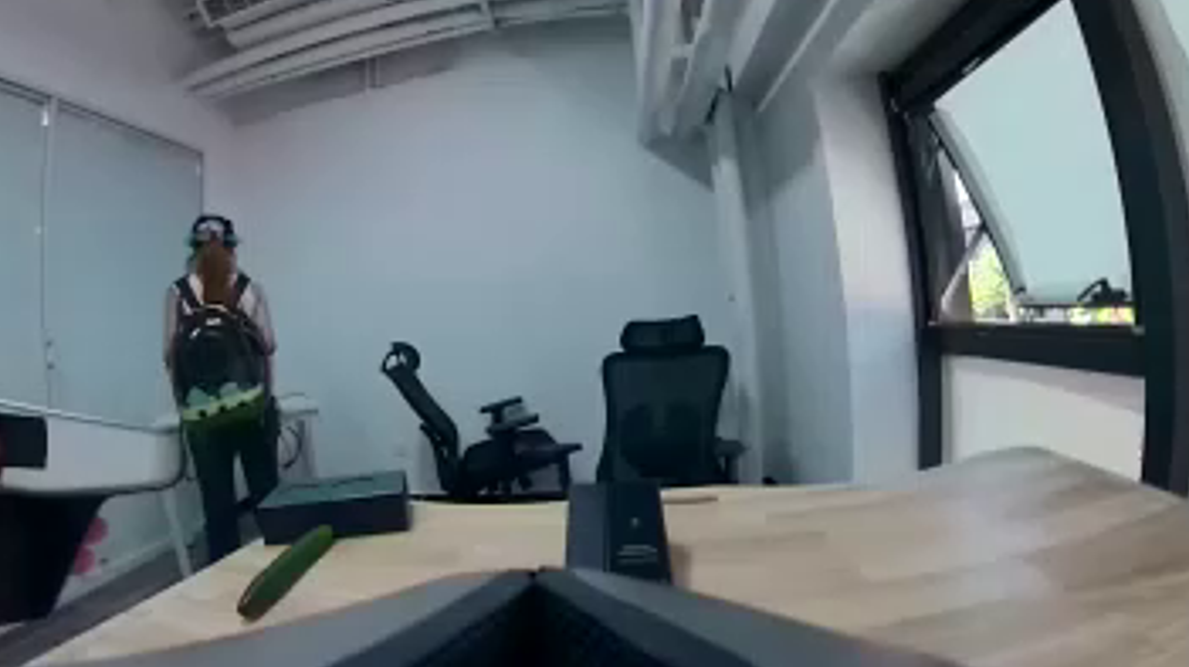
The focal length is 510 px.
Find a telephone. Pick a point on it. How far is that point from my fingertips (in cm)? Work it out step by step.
Where the fingertips would meet: pixel (498, 564), depth ≈ 10.7 cm
Telephone: pixel (618, 533), depth ≈ 55.7 cm
Forward = object depth − fingertip depth = 55.7 − 10.7 = 45.0 cm
Right of the fingertips ≈ 10.7 cm
Down from the fingertips ≈ 18.6 cm
Distance = √(forward² + right² + down²) = √(45.0² + 10.7² + 18.6²) = 49.9 cm
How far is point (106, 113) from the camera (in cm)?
212.9
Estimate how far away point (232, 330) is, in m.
1.82
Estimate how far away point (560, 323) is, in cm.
270.4
